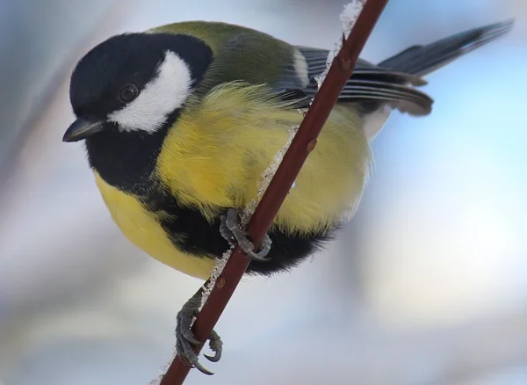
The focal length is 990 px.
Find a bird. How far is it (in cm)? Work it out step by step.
Position in the image: (227, 133)
Opposite edges: (94, 171), (512, 24)
Apparent span = √((512 - 94)² + (171 - 24)²) = 443 px
Actual span ≈ 11.0 cm
Distance = focal length · actual span / apparent span = 990 · 11.0 / 443 = 24.6 cm
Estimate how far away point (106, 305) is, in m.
0.345
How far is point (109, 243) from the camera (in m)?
0.343
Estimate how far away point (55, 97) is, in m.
0.304
